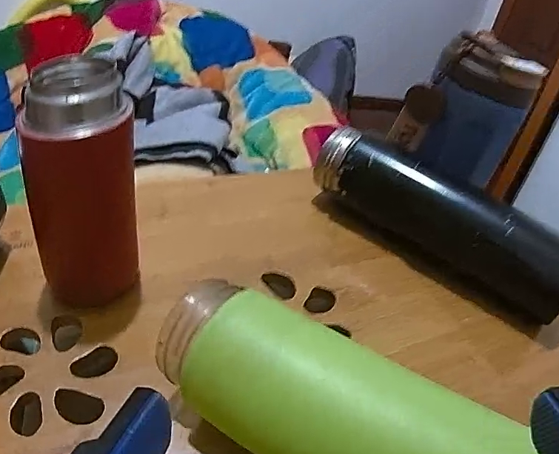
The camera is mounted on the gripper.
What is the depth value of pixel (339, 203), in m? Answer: Roughly 0.374 metres.
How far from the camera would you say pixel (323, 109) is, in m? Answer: Roughly 0.798 metres.
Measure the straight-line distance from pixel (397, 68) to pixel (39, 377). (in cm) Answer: Roughly 242.2 centimetres.
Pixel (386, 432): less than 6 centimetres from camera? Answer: No.
